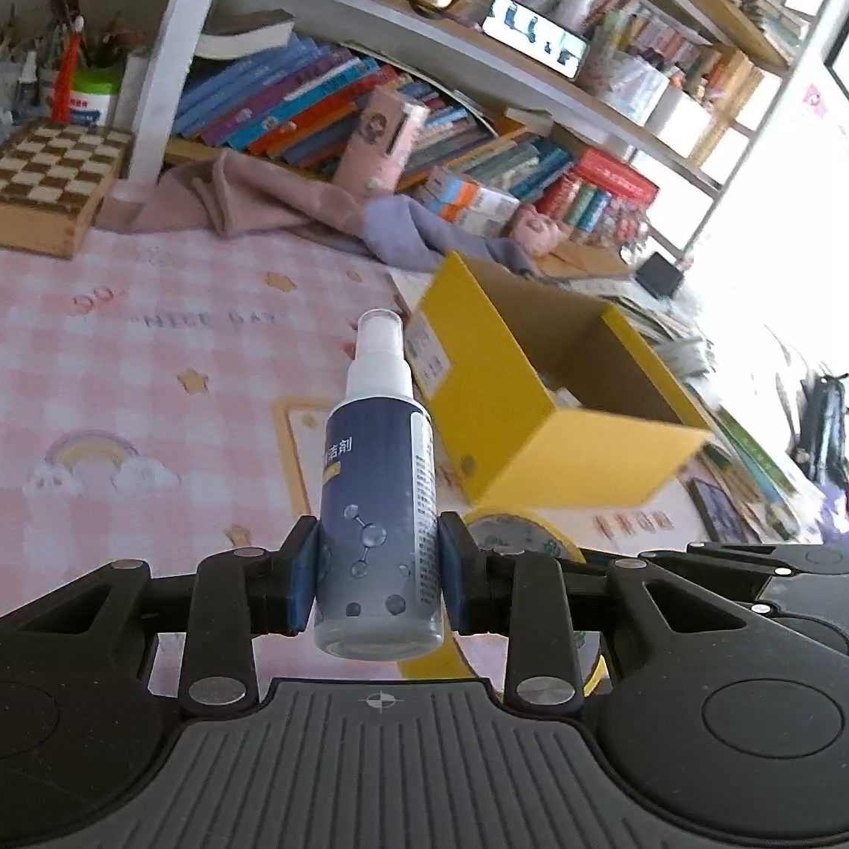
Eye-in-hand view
the small bottle near (379, 576) depth estimate = 121 mm
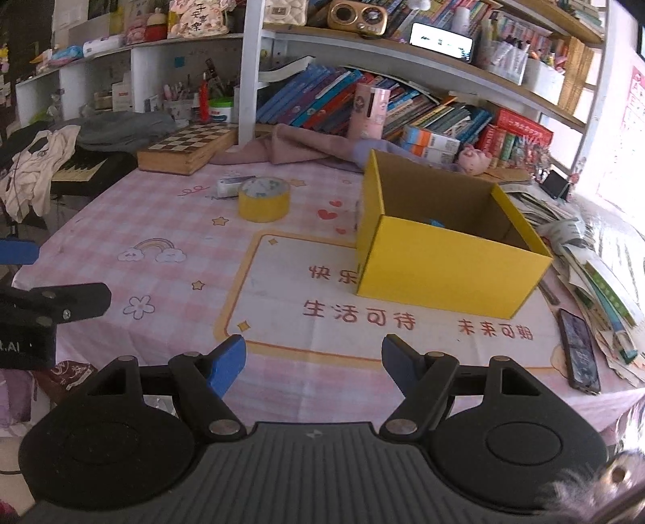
the yellow box near (482, 264) depth estimate = 313 mm
